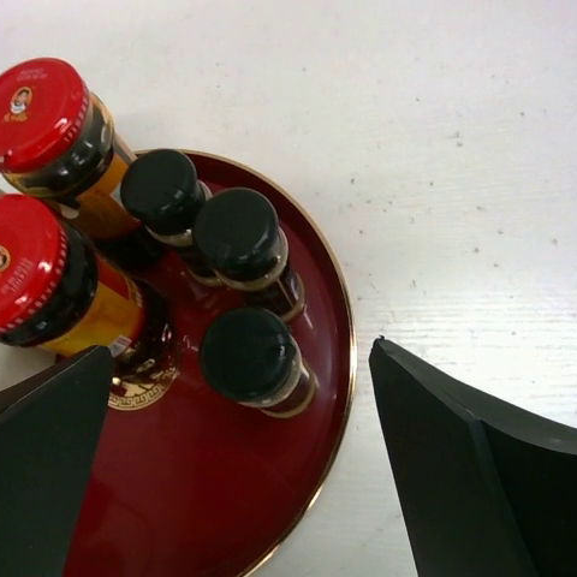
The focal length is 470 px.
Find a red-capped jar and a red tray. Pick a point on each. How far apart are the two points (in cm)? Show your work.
Red-capped jar: at (17, 279), depth ≈ 19.8 cm
Red tray: at (203, 481), depth ≈ 28.6 cm
Gap in the image plane ≈ 13.8 cm
Depth gap = 28.6 - 19.8 = 8.8 cm
Straight-line distance = √(gap in the image plane² + depth gap²) = √(13.8² + 8.8²) = 16.4 cm
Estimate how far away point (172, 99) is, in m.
0.397
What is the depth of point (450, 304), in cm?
28.9
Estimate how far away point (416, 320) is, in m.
0.291
